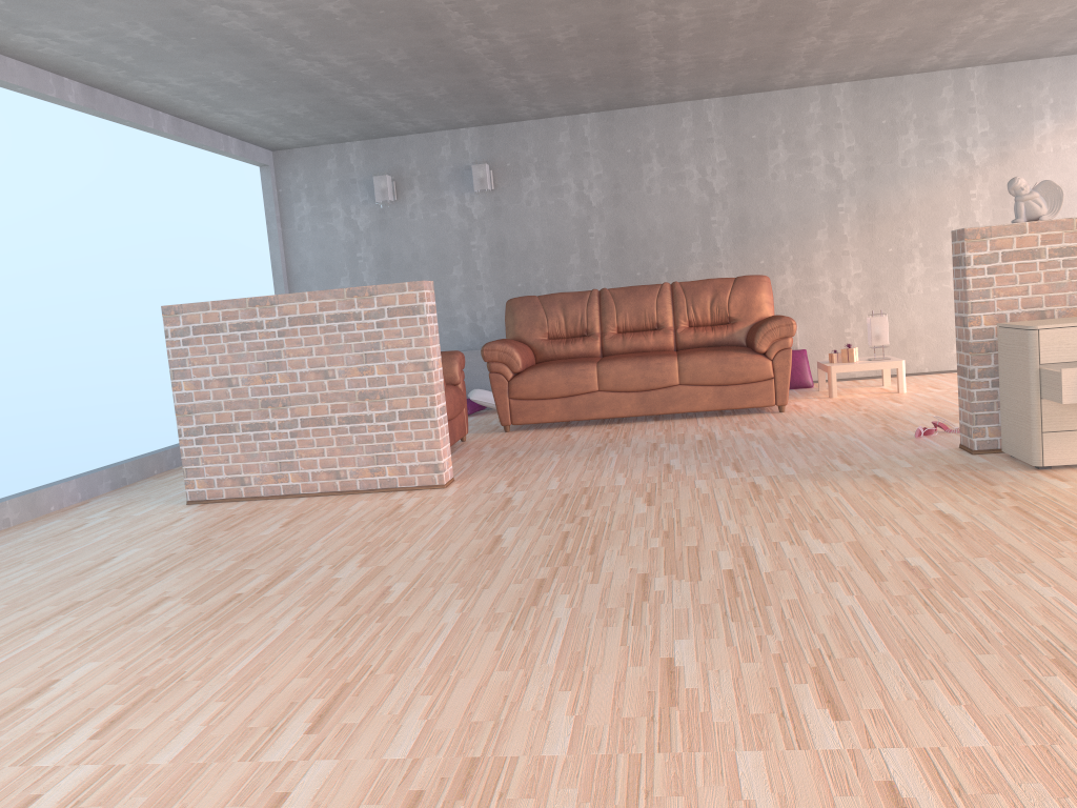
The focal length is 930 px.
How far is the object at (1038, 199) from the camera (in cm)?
431.9
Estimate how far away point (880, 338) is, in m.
6.972
